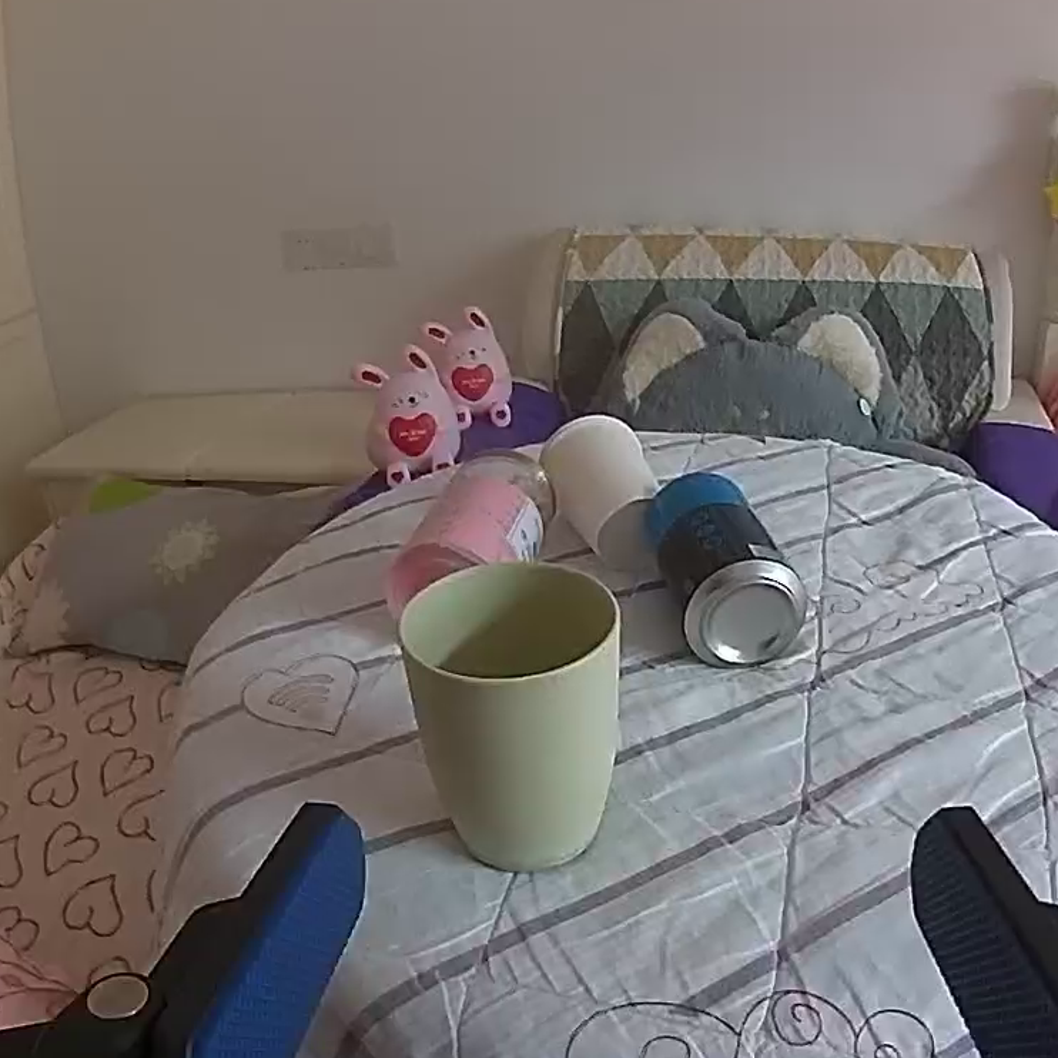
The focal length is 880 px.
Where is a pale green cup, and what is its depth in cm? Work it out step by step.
Location: (511, 648)
Opposite edges: (509, 562), (509, 869)
Apparent span = 869 - 562 = 307 px
Actual span ≈ 11.9 cm
Depth = focal length × actual span / apparent span = 880 × 11.9 / 307 = 34.1 cm
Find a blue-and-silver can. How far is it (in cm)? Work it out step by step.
Location: (740, 596)
Opposite edges: (672, 589), (776, 548)
Apparent span = √((776 - 672)² + (589 - 548)²) = 112 px
Actual span ≈ 5.6 cm
Depth = focal length × actual span / apparent span = 880 × 5.6 / 112 = 44.0 cm
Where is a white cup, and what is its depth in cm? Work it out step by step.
Location: (598, 468)
Opposite edges: (562, 514), (652, 474)
Apparent span = √((652 - 562)² + (514 - 474)²) = 98 px
Actual span ≈ 6.1 cm
Depth = focal length × actual span / apparent span = 880 × 6.1 / 98 = 54.8 cm
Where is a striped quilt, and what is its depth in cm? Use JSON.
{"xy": [693, 1053], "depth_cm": 26.9}
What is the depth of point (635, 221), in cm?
142.3
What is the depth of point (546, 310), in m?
1.338
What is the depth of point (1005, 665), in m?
0.436
